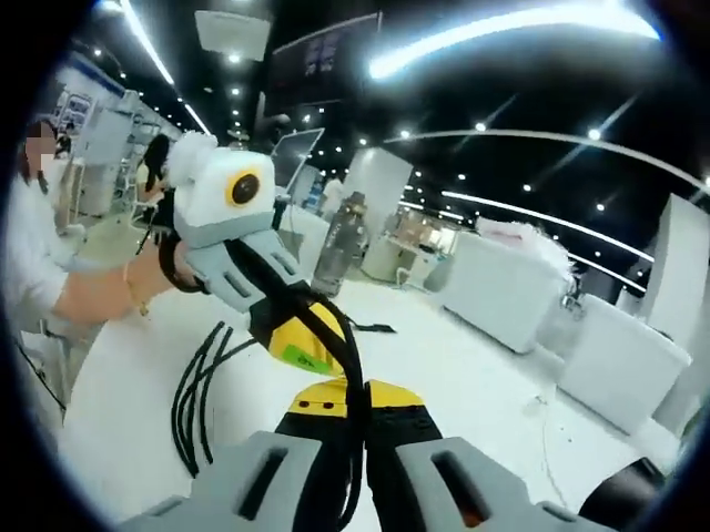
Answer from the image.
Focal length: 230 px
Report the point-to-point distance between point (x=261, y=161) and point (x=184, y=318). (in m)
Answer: 0.251
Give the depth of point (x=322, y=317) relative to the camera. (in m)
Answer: 0.155
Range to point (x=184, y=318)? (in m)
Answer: 0.245
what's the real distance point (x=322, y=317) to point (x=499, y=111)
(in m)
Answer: 3.360
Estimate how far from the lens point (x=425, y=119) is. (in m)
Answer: 3.248
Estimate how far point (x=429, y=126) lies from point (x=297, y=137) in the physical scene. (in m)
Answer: 3.548
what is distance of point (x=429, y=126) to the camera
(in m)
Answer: 3.421
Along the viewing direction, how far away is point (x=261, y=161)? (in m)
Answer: 0.144
